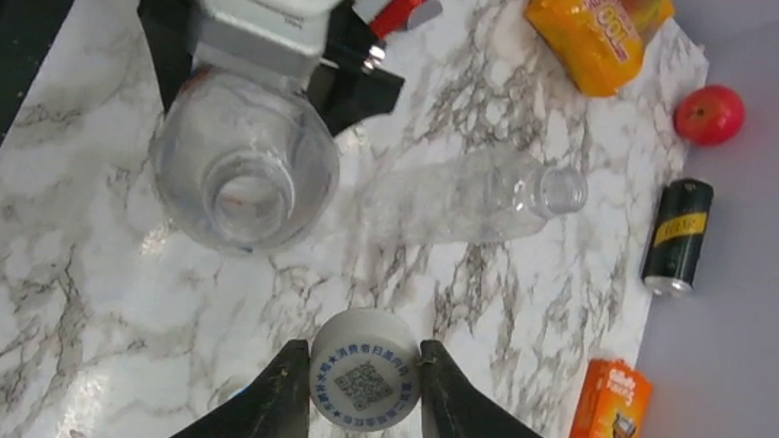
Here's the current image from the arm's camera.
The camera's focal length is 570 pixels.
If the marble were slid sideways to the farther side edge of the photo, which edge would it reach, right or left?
Right
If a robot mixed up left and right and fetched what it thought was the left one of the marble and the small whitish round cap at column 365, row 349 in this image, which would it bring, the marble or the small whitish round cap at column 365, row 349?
The small whitish round cap
